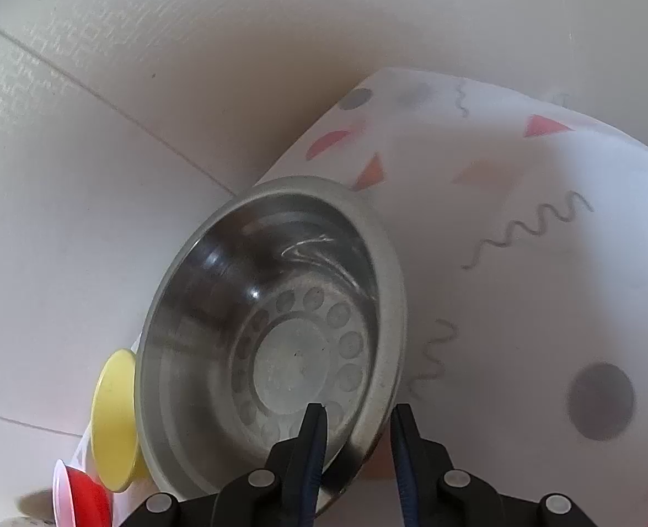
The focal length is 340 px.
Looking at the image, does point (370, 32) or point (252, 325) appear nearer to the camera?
point (252, 325)

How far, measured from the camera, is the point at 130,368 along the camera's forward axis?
234mm

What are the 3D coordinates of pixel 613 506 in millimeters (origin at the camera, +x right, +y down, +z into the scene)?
(105, 84, 65)

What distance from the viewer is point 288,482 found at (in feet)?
0.23

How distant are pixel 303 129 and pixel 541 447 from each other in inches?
11.69

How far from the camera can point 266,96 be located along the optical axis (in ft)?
0.88

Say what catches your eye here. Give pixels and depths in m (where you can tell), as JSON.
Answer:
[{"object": "red bowl", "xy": [84, 512]}, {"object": "steel bowl", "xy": [277, 325], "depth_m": 0.182}]

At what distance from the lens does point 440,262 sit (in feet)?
0.49

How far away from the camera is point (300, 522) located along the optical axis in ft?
0.19

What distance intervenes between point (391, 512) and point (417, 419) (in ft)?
0.14

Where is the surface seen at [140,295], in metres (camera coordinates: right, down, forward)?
(-0.185, 0.025, 0.306)

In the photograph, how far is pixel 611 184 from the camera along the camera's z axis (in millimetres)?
111

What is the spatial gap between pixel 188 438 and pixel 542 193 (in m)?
0.21

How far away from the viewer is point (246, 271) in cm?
18.8

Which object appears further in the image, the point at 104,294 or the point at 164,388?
the point at 104,294

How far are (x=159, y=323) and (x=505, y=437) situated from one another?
0.18 m

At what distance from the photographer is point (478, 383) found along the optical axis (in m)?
0.12
